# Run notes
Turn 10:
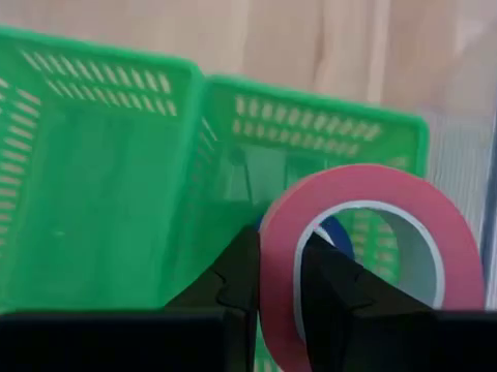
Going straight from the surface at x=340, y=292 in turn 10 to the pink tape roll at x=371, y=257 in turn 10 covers 12.7 centimetres.
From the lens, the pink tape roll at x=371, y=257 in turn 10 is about 18.1 centimetres away.
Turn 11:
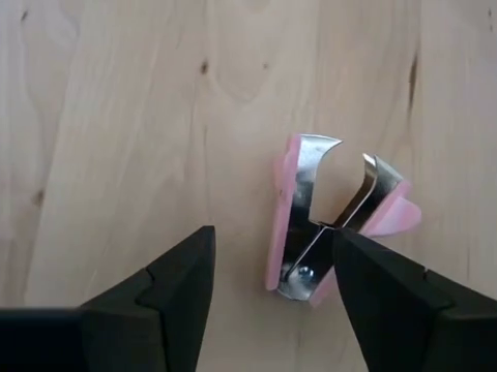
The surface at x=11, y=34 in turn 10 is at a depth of 15.3 centimetres.
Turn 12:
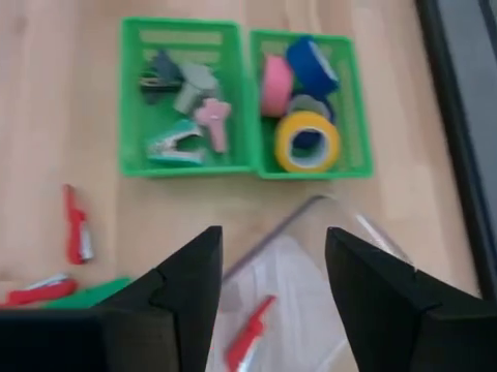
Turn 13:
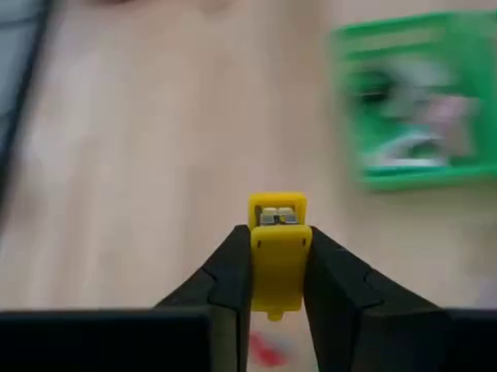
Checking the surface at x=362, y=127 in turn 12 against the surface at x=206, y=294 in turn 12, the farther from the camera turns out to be the surface at x=362, y=127 in turn 12.
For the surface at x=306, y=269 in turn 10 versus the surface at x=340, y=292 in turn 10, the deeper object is the surface at x=306, y=269 in turn 10.
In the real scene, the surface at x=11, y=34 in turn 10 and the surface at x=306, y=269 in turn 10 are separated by 16.8 centimetres, point to point.
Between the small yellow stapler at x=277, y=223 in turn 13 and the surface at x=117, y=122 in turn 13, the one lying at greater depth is the surface at x=117, y=122 in turn 13.
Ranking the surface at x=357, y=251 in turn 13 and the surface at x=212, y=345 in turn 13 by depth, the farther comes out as the surface at x=357, y=251 in turn 13.
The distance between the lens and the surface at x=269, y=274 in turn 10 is 8.9 centimetres.
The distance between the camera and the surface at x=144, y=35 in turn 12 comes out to 31.9 centimetres.
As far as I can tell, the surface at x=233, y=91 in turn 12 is 33.5 centimetres from the camera.
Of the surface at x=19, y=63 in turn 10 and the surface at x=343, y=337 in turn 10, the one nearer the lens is the surface at x=343, y=337 in turn 10.
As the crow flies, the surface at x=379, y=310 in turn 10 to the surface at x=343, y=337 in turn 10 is 1.0 centimetres.
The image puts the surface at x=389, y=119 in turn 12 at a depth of 40.5 centimetres.
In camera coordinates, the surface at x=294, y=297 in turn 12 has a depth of 33.0 centimetres.
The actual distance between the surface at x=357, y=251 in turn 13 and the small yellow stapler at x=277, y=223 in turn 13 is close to 20.5 centimetres.
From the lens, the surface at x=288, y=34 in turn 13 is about 37.5 centimetres away.
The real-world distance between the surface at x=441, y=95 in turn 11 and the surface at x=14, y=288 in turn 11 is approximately 17.7 centimetres.
